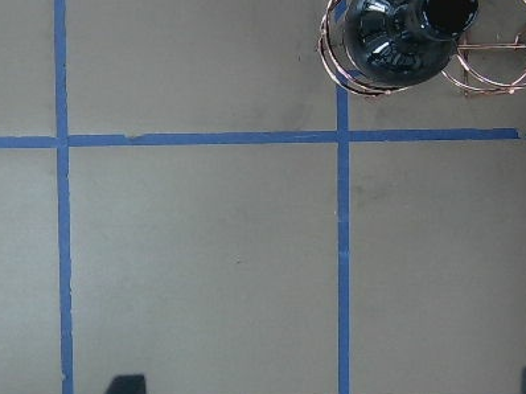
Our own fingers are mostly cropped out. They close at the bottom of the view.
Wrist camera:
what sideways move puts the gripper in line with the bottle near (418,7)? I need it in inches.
Right by 2.0 inches.
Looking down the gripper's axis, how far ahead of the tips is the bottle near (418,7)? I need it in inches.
About 5.4 inches.
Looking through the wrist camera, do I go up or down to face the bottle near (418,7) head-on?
Up.
